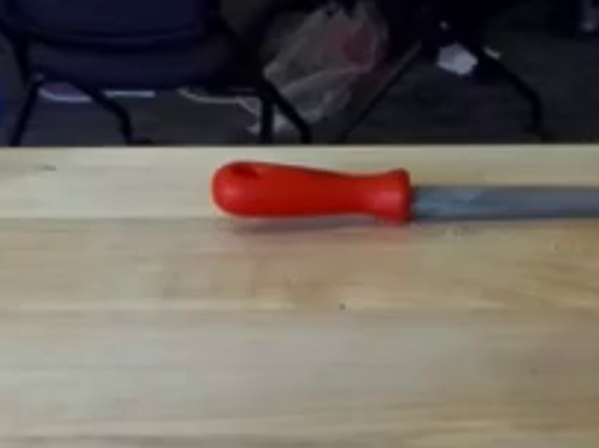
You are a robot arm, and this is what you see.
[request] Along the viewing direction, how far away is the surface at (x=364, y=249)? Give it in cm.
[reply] 56.4 centimeters.
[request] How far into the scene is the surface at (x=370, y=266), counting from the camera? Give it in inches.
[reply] 21.6 inches.
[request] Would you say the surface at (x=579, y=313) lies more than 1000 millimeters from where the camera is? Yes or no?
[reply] No.
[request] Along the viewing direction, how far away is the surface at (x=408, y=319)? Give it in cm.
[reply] 50.7 centimeters.
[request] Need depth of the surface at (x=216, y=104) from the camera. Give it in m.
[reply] 2.832 meters.
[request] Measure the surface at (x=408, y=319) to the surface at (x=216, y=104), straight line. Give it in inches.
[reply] 93.0 inches.
